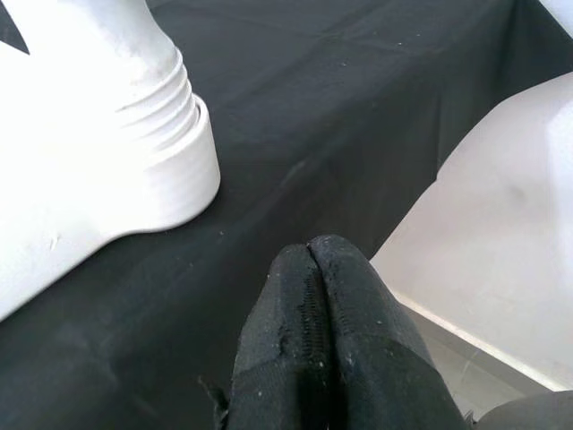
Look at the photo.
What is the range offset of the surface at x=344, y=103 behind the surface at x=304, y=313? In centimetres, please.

It's 20.7 cm deeper.

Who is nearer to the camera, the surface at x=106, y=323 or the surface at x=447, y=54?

The surface at x=106, y=323, I think.

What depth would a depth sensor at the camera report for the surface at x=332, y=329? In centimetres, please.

About 6.6 cm from the camera.

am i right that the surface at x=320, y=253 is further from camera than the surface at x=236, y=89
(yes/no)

No

